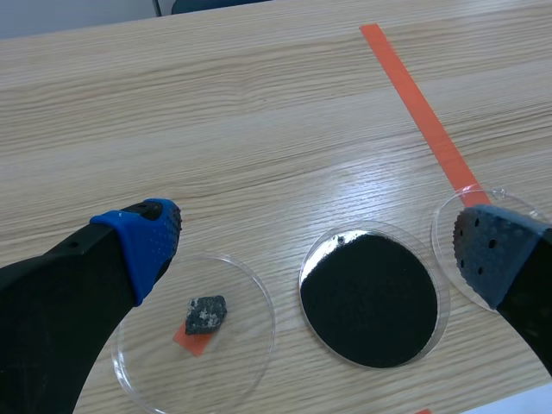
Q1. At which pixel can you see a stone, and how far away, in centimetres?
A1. (194, 331), 18.4 cm

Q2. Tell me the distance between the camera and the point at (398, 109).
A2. Approximately 28.7 cm

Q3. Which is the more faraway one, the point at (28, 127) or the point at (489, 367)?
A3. The point at (28, 127)

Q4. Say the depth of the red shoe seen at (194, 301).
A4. I can't find the red shoe in this picture.

